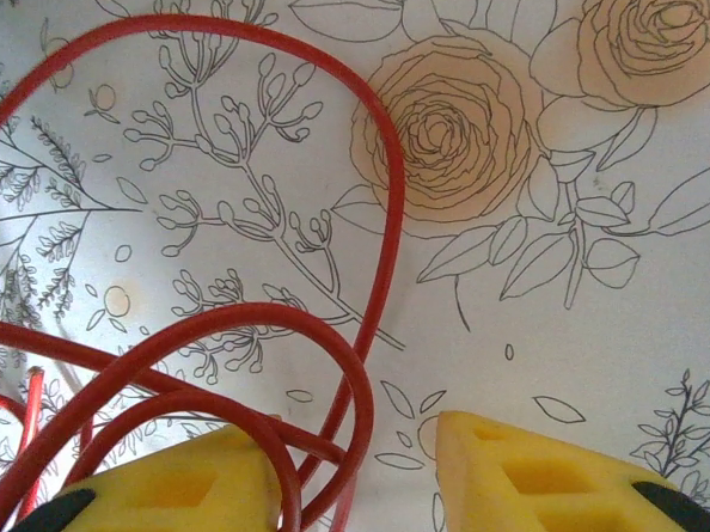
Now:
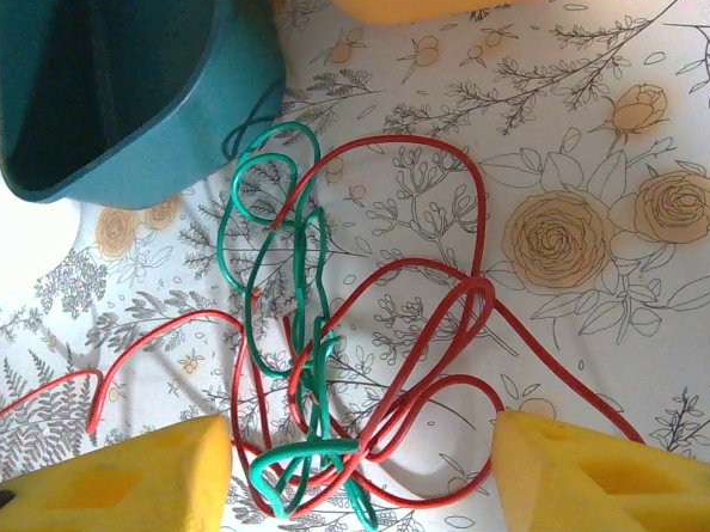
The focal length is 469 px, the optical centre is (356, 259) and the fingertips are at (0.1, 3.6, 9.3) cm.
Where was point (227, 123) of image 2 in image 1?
out of view
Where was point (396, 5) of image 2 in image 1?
out of view
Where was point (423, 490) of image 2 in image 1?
out of view
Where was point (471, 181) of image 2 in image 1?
[282, 43]
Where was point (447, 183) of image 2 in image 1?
[243, 55]
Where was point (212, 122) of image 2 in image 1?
out of view
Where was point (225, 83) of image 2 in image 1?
out of view
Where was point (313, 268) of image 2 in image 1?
[67, 242]
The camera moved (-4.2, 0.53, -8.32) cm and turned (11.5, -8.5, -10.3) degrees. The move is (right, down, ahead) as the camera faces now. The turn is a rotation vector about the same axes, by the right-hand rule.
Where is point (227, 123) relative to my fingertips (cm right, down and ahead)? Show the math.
In image 1: out of view, so can't triangulate
Depth: about 22.8 cm
Right of the camera = (x - centre x) * depth / focal length = (227 - 356) * 22.8 / 469 = -6.3 cm
Down from the camera = (y - centre y) * depth / focal length = (123 - 259) * 22.8 / 469 = -6.6 cm
From the fingertips = (right, down, depth) - fingertips = (-6.3, -6.6, 22.8) - (0.1, 3.6, 9.3) = (-6.4, -10.2, 13.5) cm
Between the fingers? no
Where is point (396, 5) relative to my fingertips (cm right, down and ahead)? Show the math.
In image 1: out of view, so can't triangulate
Depth: about 20.1 cm
Right of the camera = (x - centre x) * depth / focal length = (396 - 356) * 20.1 / 469 = 1.7 cm
Down from the camera = (y - centre y) * depth / focal length = (5 - 259) * 20.1 / 469 = -10.9 cm
From the fingertips = (right, down, depth) - fingertips = (1.7, -10.9, 20.1) - (0.1, 3.6, 9.3) = (1.6, -14.5, 10.8) cm
Between the fingers? no
